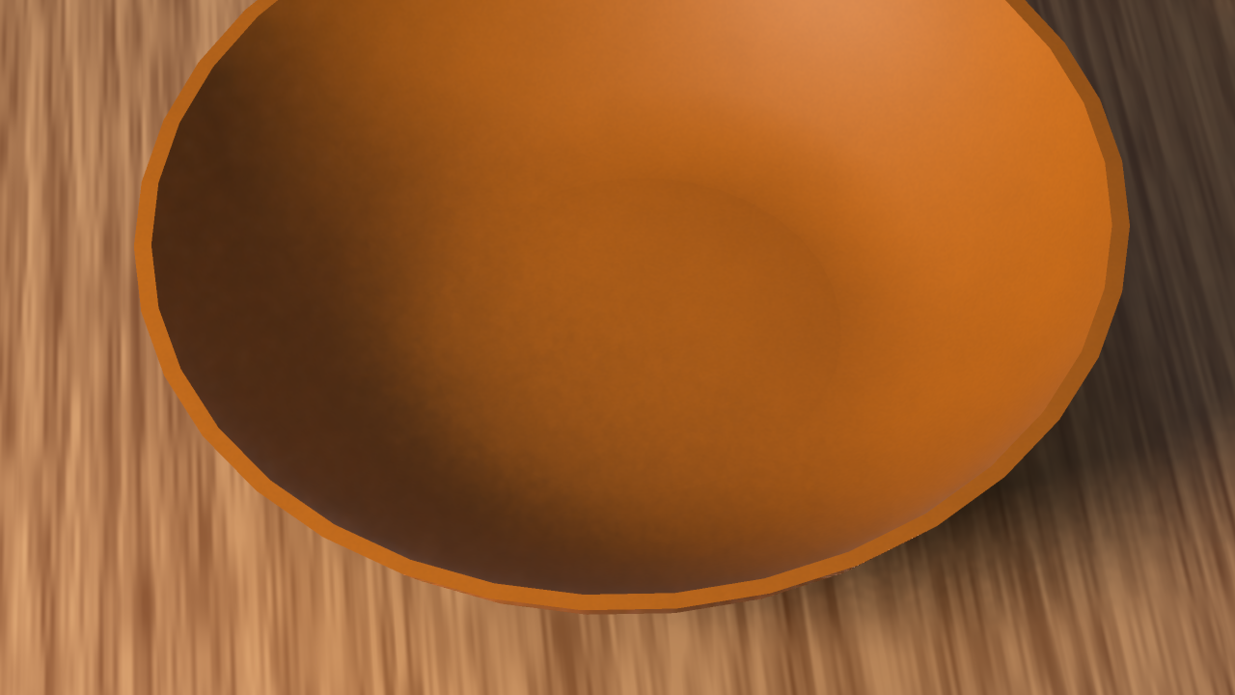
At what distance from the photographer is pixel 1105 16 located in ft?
2.238

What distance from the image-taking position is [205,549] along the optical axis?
0.608 metres

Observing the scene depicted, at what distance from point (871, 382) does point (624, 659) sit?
0.232 ft

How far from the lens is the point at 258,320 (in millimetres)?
617

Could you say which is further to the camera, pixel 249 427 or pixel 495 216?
pixel 495 216

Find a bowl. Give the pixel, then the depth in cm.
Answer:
[630, 279], 63.9 cm

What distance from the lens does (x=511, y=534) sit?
1.965 ft

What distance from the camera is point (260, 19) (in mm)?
637

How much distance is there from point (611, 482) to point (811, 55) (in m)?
0.098

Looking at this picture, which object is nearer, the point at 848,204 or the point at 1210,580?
the point at 1210,580

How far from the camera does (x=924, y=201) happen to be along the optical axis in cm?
63.9

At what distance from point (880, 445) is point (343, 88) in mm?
123

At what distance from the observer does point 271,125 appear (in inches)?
25.10

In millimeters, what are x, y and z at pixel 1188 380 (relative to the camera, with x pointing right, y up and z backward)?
(102, -6, -624)

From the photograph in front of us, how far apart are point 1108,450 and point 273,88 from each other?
6.46 inches

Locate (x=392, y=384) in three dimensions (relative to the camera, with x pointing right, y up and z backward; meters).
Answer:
(-0.040, -0.007, -0.625)

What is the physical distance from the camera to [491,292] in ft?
2.092
